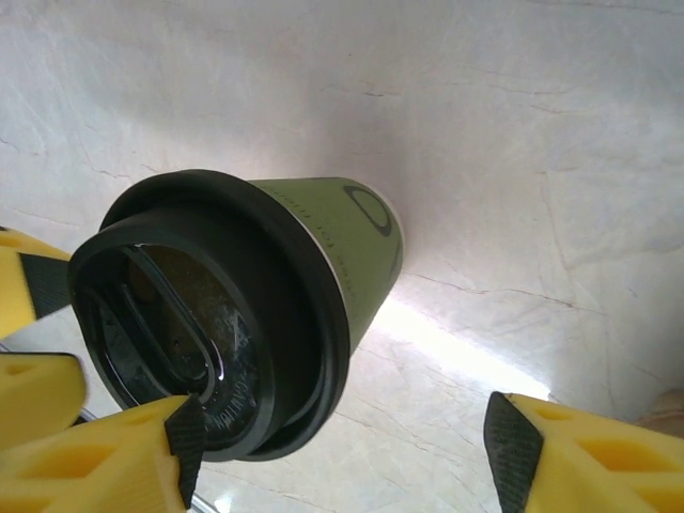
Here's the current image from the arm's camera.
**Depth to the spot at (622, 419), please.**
Around 7.2 inches

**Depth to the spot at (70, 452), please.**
Around 2.7 inches

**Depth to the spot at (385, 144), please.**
Around 7.6 inches

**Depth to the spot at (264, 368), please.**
Around 3.8 inches

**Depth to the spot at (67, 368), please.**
Around 4.3 inches

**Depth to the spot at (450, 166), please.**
Around 7.2 inches

